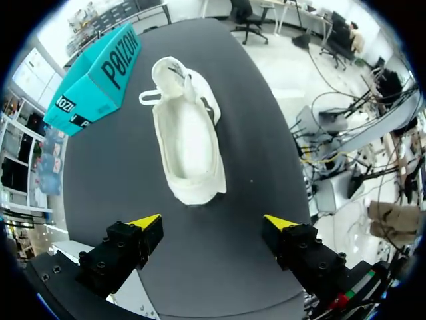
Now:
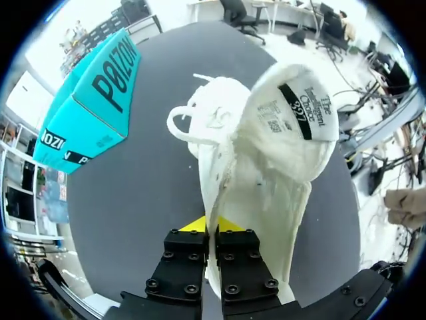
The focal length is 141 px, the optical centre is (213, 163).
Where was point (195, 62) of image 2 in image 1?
[181, 55]
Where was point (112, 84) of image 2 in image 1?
[115, 68]
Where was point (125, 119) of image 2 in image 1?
[121, 94]
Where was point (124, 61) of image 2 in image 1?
[127, 51]
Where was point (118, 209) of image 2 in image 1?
[105, 158]
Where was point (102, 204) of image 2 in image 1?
[94, 155]
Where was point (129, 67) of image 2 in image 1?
[130, 55]
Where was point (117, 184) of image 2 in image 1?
[108, 140]
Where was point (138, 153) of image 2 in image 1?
[126, 118]
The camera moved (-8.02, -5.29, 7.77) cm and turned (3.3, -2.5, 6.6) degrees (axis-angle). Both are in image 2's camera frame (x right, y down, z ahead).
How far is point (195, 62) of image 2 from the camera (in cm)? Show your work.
In image 1: (181, 55)
Lens distortion: too large to triangulate
Depth ≈ 29.9 cm
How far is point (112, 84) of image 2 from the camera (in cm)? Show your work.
In image 1: (115, 68)
Lens distortion: too large to triangulate
Depth ≈ 20.4 cm
